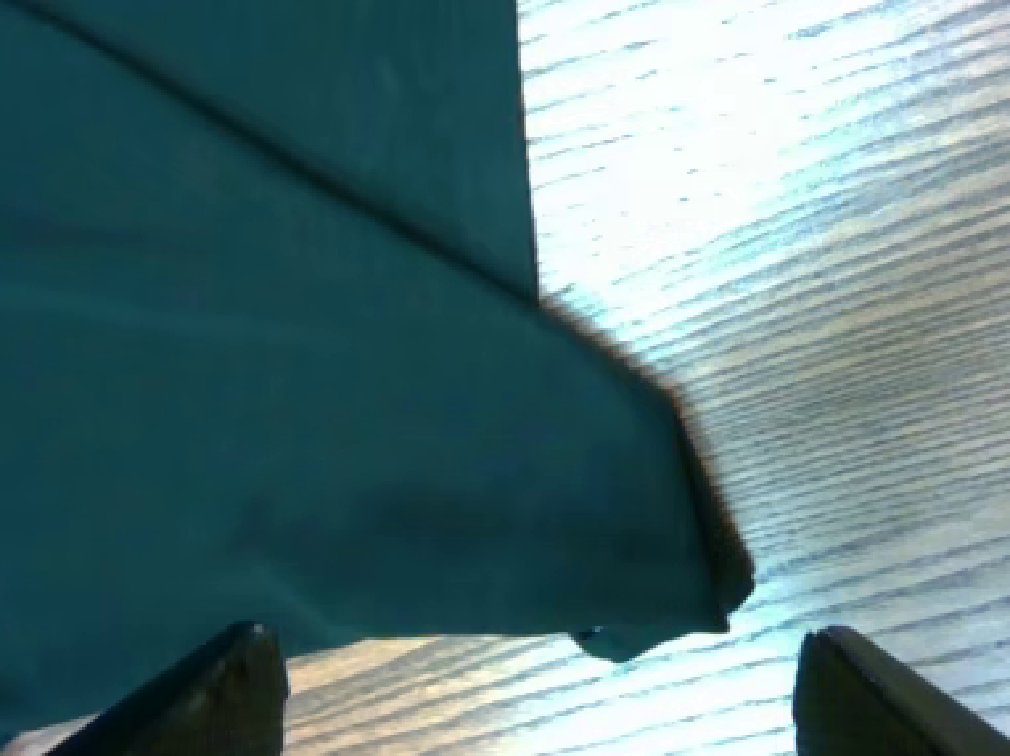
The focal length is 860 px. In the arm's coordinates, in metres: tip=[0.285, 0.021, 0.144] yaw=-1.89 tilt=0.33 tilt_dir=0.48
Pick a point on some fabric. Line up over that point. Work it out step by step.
Fabric: at (149, 387)
Going straight down, the gripper lands at: (670, 374)
Error right in the picture: about -0.171 m
Error up in the picture: about -0.014 m
Picture right, in the arm's axes = (cos(yaw), sin(yaw)) = (cos(-1.89), sin(-1.89)) = (-0.314, -0.949)
Picture up, in the arm's axes = (-sin(yaw), cos(yaw)) = (0.949, -0.314)
Move = error right * picture right + error up * picture up = -0.171 * (-0.314, -0.949) + (-0.014) * (0.949, -0.314) = (0.040, 0.167) m
Target = tip + move = (0.285, 0.021) + (0.040, 0.167) = (0.325, 0.188) m
Distance to move = sqrt(0.040^2 + 0.167^2) = 0.172 m
Lined up already (within 0.02 m)? 0.172 >= 0.02, so no
